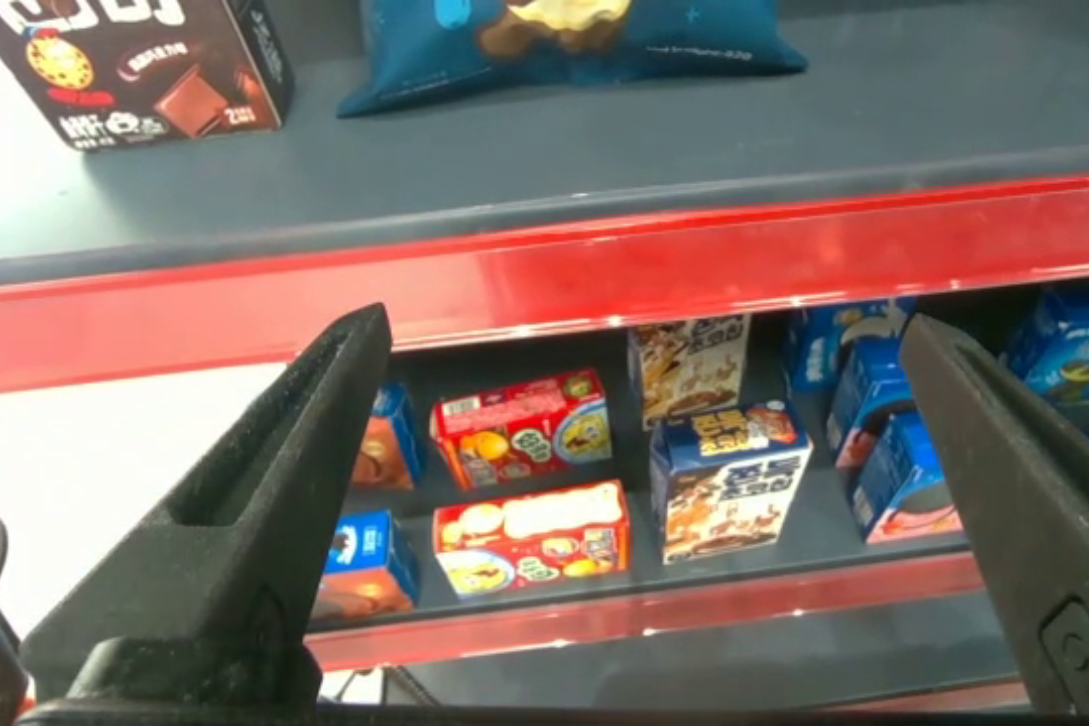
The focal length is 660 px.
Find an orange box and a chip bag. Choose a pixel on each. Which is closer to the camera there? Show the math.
Orange box: pixel (527, 541), depth: about 52.7 cm
Chip bag: pixel (456, 49), depth: about 25.8 cm
Comparison: 25.8 < 52.7
Closer: chip bag
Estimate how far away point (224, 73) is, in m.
0.264
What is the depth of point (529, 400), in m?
0.603
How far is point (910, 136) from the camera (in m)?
0.265
